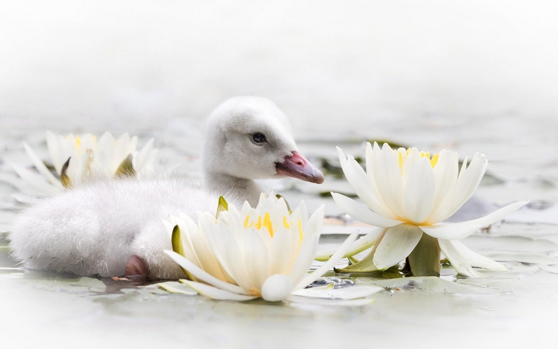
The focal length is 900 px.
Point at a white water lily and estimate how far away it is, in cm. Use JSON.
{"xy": [255, 252], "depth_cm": 57.1}
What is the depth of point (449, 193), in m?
0.67
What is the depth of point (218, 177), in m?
0.80
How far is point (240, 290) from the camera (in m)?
0.59
